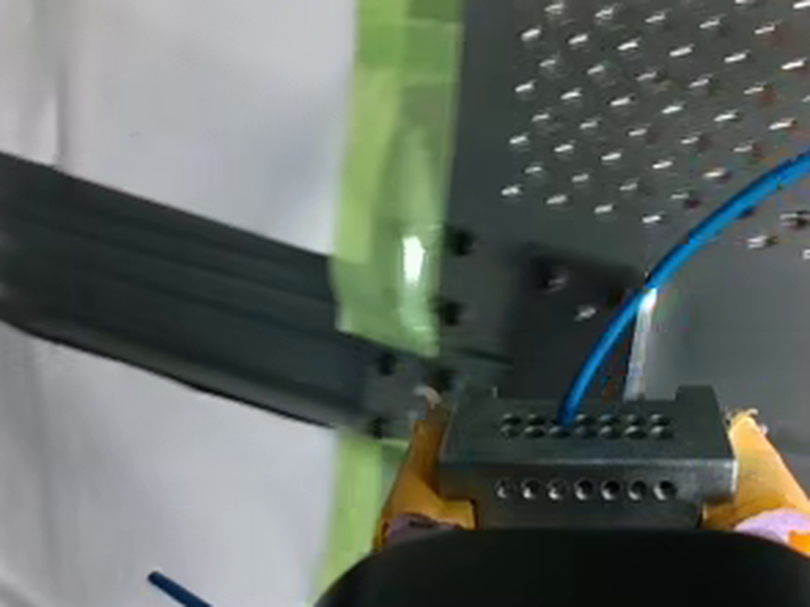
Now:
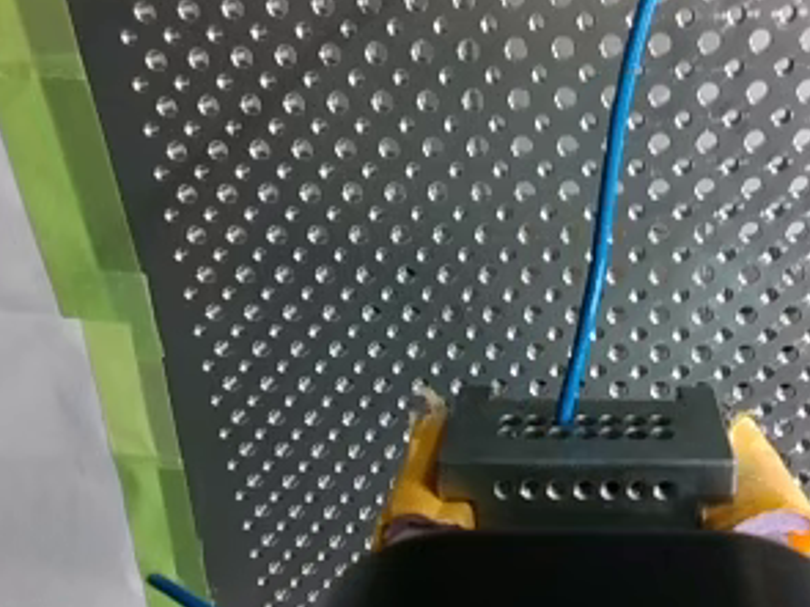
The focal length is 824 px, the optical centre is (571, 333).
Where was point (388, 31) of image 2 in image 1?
out of view
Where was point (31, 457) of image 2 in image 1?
out of view
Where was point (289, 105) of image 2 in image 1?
out of view
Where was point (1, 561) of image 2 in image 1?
out of view
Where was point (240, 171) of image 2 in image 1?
out of view
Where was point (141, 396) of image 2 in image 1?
out of view
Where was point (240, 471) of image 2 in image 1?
out of view
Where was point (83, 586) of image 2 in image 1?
out of view
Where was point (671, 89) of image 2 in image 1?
out of view
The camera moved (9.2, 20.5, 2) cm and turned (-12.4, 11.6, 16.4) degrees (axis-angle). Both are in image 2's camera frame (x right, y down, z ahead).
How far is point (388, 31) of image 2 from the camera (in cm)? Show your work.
In image 1: out of view, so can't triangulate
Depth ≈ 34.7 cm
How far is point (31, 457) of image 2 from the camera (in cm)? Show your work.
In image 1: out of view, so can't triangulate
Depth ≈ 47.2 cm
